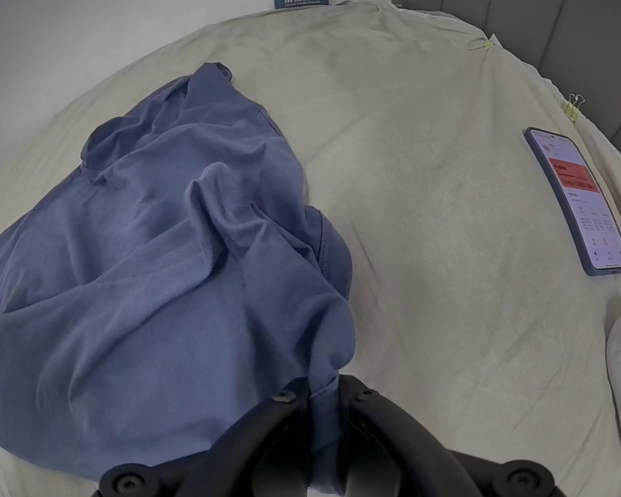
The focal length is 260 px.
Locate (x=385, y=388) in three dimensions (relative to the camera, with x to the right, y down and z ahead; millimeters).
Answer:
(38, 71, 116)

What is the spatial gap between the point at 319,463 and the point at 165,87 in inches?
14.66

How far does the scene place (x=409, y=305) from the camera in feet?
0.441

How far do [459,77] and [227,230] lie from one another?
12.21 inches

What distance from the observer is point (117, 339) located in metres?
0.140

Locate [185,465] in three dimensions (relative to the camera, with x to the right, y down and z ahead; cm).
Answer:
(-3.7, 5.9, 5.0)

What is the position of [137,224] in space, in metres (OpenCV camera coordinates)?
(-0.129, -0.020, 0.167)

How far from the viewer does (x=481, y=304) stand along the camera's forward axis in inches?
5.07

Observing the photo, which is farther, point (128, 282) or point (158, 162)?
point (158, 162)

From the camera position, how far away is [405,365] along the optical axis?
120mm

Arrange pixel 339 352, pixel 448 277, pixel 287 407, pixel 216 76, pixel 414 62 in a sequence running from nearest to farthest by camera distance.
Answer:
pixel 287 407 → pixel 339 352 → pixel 448 277 → pixel 216 76 → pixel 414 62

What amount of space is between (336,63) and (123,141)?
0.259 metres

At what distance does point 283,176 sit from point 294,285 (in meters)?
0.077

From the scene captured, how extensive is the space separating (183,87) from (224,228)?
0.217 m

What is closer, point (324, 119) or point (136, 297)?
point (136, 297)

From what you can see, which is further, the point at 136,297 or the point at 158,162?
the point at 158,162

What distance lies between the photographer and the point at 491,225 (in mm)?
150

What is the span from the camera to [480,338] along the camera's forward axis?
120mm

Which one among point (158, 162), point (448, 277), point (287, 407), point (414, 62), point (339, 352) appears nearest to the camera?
point (287, 407)

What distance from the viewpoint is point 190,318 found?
14.4 centimetres

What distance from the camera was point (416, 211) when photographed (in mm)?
160

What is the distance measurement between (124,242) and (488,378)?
0.847 feet

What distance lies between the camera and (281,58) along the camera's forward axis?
29.9 cm
